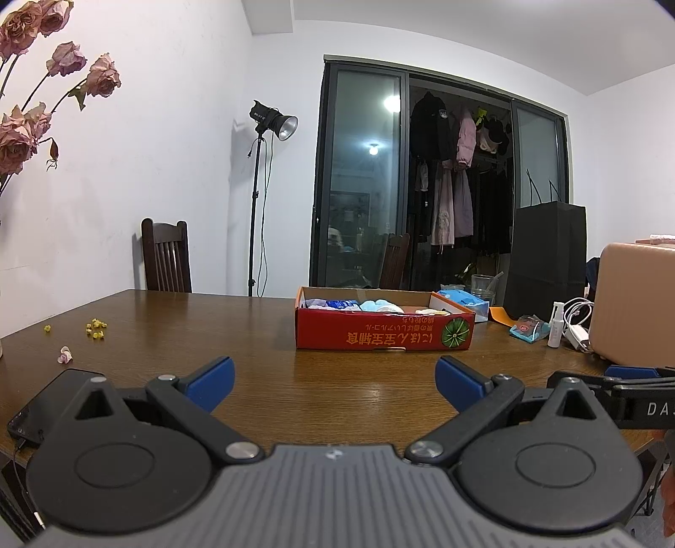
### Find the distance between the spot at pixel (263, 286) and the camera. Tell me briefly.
Somewhere near 6.9 ft.

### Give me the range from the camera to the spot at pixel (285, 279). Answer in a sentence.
The spot at pixel (285, 279) sits about 7.0 ft away.

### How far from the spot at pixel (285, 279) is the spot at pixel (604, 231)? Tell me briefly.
approx 9.8 ft

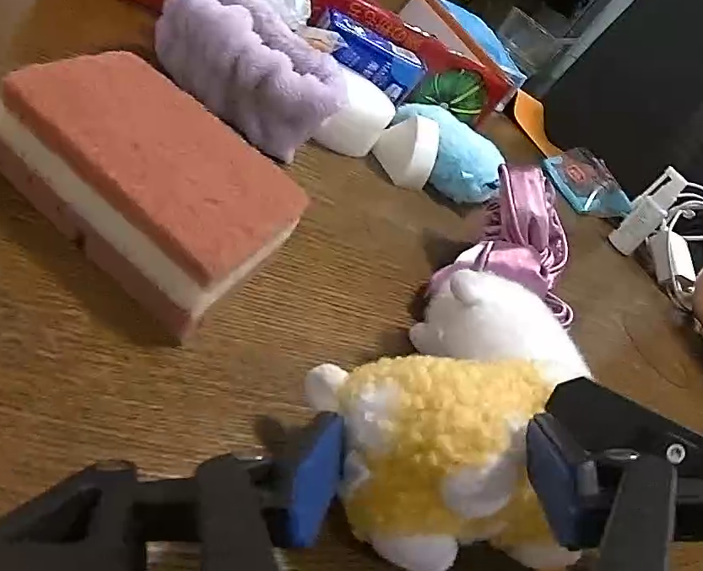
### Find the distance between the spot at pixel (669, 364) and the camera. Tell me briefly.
Somewhere near 1.4 ft.

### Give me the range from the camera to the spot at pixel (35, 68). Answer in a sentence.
The spot at pixel (35, 68) sits about 0.6 ft away.

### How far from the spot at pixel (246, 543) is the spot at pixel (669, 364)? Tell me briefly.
approx 1.4 ft

